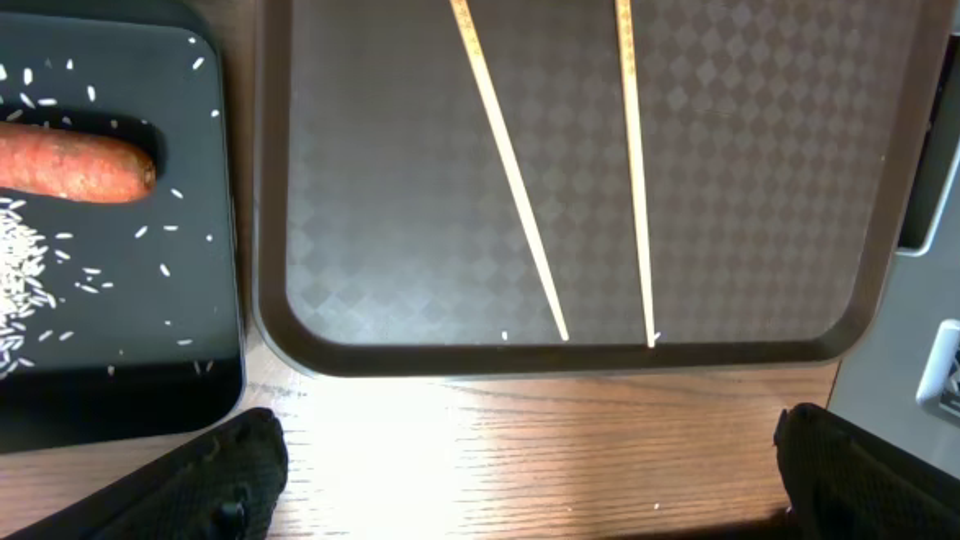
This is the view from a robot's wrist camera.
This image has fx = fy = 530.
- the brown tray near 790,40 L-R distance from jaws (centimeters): right: 16
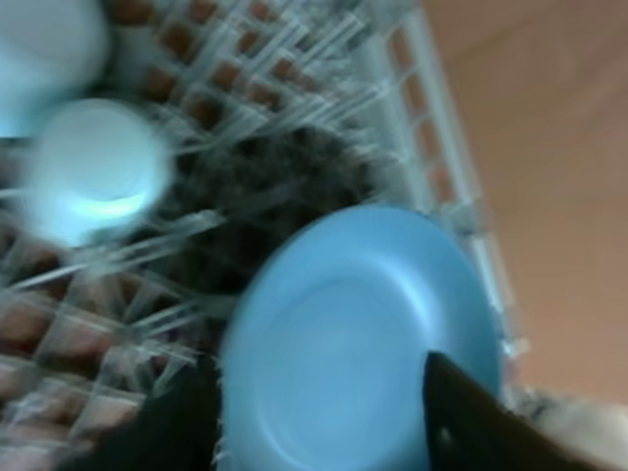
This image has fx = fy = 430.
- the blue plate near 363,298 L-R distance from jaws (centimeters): right: 3
